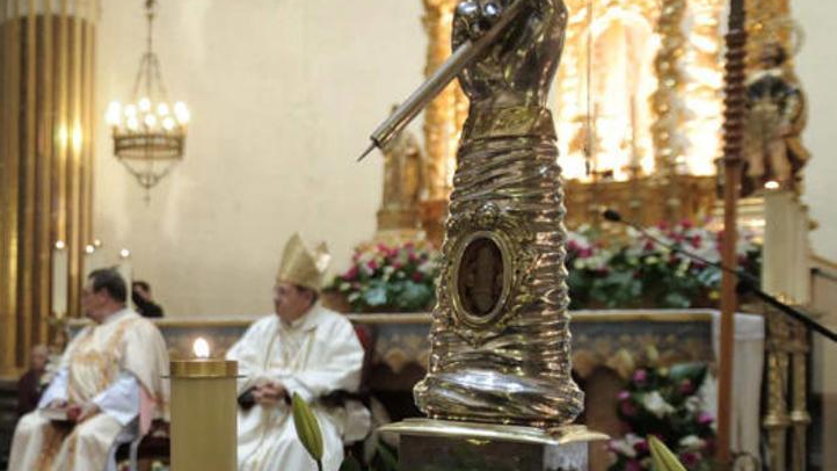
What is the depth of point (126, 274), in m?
8.500
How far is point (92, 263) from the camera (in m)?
9.695
